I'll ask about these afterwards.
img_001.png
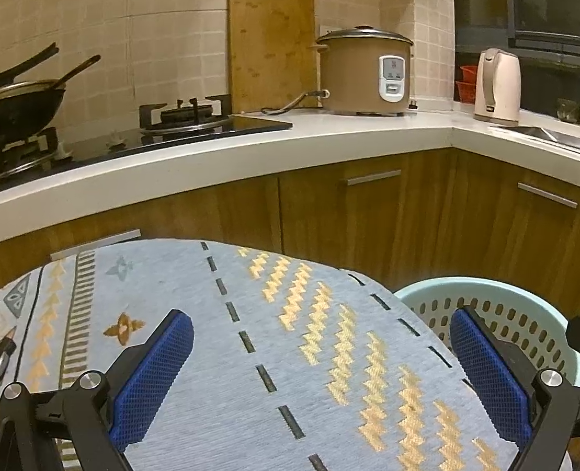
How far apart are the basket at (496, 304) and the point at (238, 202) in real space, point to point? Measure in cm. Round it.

41 cm

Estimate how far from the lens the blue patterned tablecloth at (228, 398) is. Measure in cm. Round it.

20 cm

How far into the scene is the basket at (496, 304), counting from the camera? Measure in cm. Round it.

38 cm

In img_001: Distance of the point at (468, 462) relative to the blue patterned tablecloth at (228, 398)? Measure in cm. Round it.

16 cm

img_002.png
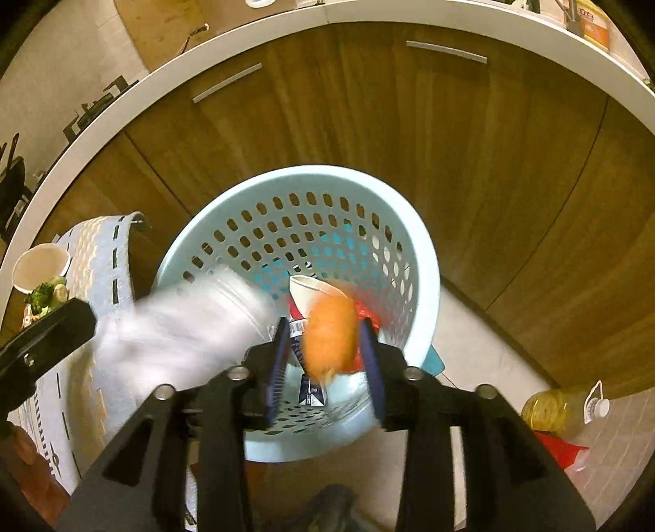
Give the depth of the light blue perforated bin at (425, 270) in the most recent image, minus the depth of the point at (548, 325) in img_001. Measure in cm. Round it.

-14 cm

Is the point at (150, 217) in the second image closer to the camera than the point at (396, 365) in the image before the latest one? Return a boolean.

false

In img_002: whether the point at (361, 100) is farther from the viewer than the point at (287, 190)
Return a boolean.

true

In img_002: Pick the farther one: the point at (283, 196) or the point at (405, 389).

the point at (283, 196)

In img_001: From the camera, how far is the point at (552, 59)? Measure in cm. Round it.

74 cm

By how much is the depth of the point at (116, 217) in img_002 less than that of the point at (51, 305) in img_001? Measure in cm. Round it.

7 cm

